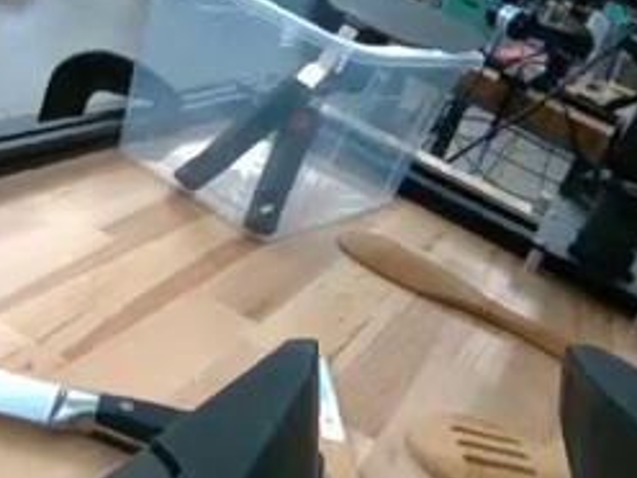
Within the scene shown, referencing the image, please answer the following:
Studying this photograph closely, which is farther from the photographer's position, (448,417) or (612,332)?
(612,332)

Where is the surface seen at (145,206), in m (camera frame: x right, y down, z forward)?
(-0.112, -0.021, 0.552)

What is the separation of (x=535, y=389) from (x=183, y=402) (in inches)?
9.70

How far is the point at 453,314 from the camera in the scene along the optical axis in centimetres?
58.3

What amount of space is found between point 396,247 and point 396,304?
105mm

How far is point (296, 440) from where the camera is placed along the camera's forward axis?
0.089 m

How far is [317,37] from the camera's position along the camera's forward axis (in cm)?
49.9

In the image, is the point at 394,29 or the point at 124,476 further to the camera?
the point at 394,29

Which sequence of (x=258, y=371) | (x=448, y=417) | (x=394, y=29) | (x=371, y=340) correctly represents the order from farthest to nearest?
1. (x=394, y=29)
2. (x=371, y=340)
3. (x=448, y=417)
4. (x=258, y=371)

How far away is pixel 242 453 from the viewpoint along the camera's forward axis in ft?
0.244

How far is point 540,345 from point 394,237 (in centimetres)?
16.3

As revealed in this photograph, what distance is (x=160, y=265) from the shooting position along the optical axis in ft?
1.576

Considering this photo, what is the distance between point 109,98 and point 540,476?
473 mm

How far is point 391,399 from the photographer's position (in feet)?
1.440

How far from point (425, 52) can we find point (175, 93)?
0.180m

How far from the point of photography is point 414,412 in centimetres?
44.0

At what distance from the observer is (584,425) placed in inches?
3.68

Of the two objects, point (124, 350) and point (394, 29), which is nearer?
point (124, 350)

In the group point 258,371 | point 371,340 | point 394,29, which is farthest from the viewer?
point 394,29

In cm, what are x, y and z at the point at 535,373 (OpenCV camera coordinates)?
(14.4, 8.9, 54.3)

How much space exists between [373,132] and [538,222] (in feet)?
0.903

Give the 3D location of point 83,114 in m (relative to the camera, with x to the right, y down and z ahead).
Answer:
(-0.187, -0.099, 0.678)

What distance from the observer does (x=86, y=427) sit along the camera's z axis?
335 millimetres
